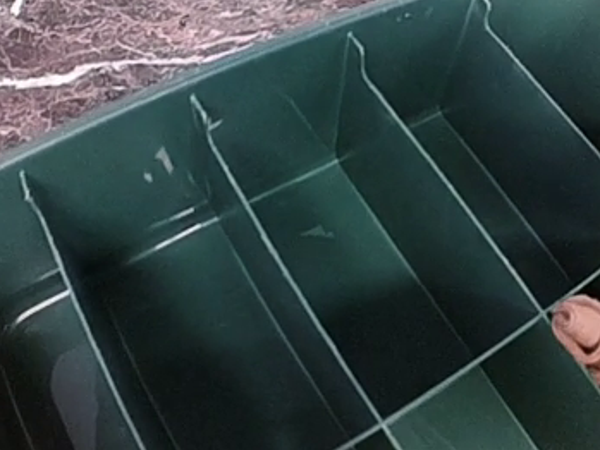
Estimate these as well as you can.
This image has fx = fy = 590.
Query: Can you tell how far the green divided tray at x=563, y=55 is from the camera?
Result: About 9.6 in.
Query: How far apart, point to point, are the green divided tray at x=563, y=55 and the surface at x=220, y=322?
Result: About 7.5 in.
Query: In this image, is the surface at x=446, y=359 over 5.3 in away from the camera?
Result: Yes.
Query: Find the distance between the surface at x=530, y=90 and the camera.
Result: About 8.4 in.
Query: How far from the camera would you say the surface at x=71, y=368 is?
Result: About 8.9 in.
